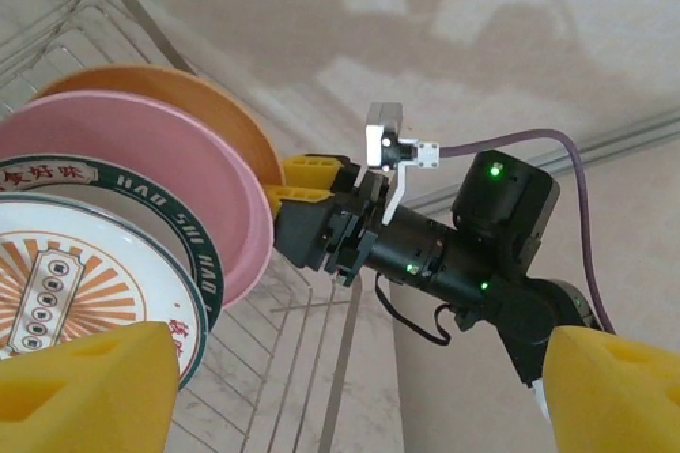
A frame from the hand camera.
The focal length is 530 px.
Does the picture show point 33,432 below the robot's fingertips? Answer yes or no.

Yes.

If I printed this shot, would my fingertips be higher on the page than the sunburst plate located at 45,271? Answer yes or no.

No.

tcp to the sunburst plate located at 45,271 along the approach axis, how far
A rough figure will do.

0.17 meters.

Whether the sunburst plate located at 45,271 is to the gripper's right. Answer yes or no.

No.

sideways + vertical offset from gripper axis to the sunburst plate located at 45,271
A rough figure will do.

Left: 0.19 meters, down: 0.12 meters.

